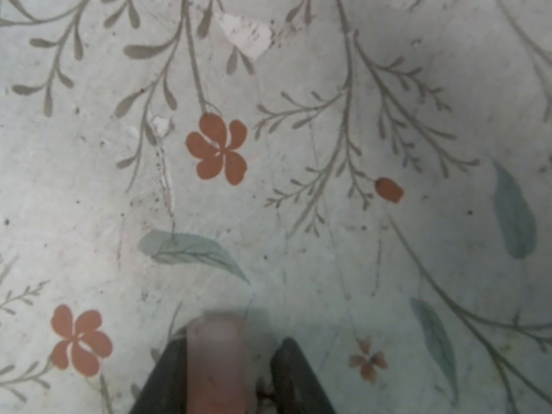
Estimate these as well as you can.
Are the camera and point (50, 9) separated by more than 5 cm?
Yes
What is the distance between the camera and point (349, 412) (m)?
0.108
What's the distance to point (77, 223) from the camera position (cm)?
9.1
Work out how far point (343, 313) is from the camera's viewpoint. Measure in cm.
10.4
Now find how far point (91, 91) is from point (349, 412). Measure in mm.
111
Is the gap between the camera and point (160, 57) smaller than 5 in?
Yes
